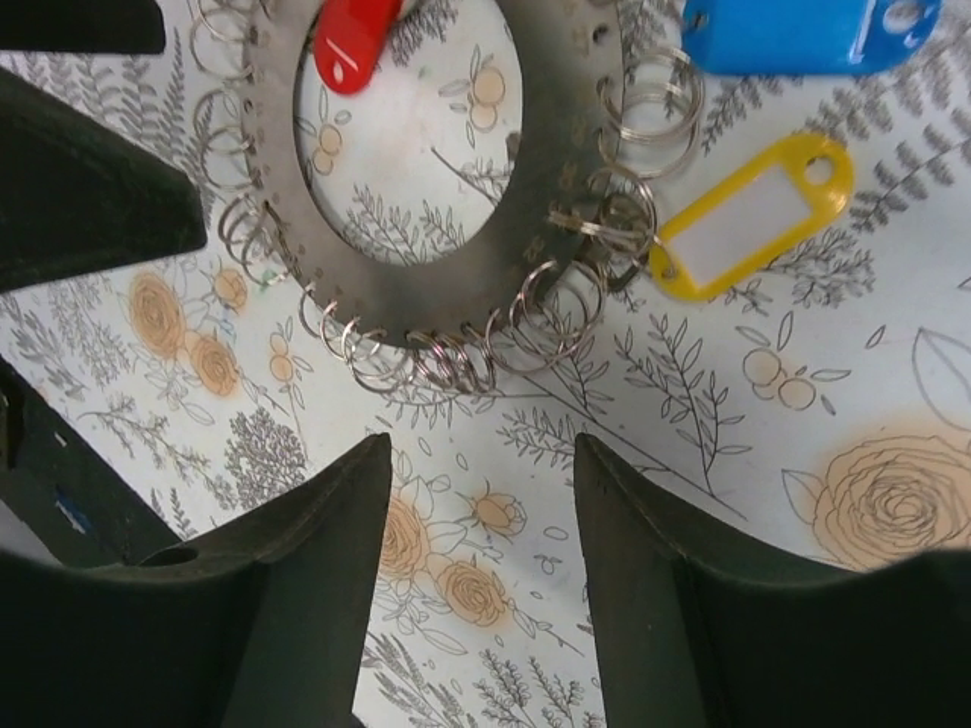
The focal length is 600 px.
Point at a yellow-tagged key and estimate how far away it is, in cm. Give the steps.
Location: (794, 188)
Opposite edges: (727, 179), (777, 257)
Span in pixels = sqrt((777 - 727)**2 + (257 - 179)**2) = 93 px
Actual span ~ 2.2 cm
Depth = focal length * actual span / span in pixels = 600 * 2.2 / 93 = 14.2 cm
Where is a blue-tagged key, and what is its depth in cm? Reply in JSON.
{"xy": [733, 37], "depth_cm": 12.9}
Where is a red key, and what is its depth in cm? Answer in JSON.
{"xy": [352, 29], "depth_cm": 17.4}
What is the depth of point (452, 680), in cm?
24.0
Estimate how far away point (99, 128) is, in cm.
8.5
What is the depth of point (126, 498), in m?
0.33
